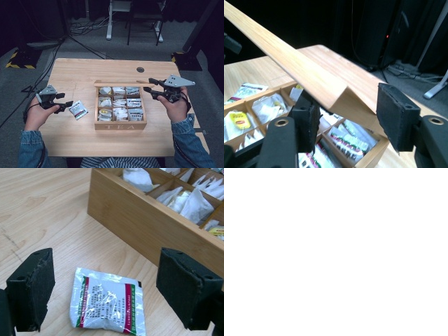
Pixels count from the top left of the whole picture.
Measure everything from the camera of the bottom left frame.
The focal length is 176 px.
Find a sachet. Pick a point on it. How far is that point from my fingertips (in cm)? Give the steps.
Where the fingertips would meet: pixel (102, 257), depth: about 10.8 cm
Sachet: pixel (108, 302), depth: about 19.0 cm
Ahead = object depth - fingertip depth = 19.0 - 10.8 = 8.2 cm
Right of the fingertips: about 1.1 cm
Down from the fingertips: about 4.5 cm
Straight-line distance = sqrt(ahead^2 + right^2 + down^2) = sqrt(8.2^2 + 1.1^2 + 4.5^2) = 9.4 cm
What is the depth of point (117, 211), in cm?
23.3
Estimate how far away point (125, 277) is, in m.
0.21
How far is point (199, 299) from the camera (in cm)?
7.4
